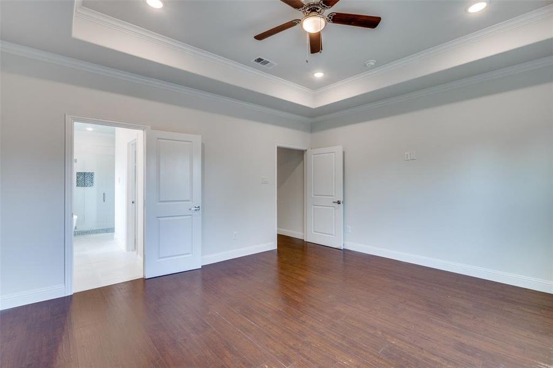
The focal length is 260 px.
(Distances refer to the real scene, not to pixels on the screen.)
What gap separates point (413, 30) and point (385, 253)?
3.50 meters

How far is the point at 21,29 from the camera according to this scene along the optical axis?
254cm

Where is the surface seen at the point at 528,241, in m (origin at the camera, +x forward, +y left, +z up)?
(3.28, -3.23, -0.74)

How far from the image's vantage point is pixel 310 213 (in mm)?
5730

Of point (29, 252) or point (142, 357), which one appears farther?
point (29, 252)

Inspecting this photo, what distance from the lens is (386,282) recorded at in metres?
3.51

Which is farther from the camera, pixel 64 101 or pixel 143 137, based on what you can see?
pixel 143 137

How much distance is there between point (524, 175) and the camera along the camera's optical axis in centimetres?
330

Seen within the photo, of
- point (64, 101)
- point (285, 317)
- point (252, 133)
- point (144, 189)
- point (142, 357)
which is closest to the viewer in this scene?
point (142, 357)

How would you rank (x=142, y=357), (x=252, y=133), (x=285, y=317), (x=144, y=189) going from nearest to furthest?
(x=142, y=357) < (x=285, y=317) < (x=144, y=189) < (x=252, y=133)

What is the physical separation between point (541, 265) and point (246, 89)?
465cm

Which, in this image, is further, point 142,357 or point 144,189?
point 144,189

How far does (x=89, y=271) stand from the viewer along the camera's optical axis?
12.8ft

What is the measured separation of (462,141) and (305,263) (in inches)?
121

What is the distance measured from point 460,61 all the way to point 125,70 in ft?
14.5

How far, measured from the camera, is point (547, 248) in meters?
3.16

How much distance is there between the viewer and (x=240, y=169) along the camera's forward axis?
4699mm

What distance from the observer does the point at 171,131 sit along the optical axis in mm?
3885

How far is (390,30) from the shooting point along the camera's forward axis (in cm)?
305

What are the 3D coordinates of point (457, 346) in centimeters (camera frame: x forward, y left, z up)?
(213, -151, -136)

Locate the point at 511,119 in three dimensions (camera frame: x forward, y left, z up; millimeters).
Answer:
(3406, -3124, 854)

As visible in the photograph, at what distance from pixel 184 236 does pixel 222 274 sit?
818 mm

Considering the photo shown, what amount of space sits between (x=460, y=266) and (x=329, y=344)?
2818mm
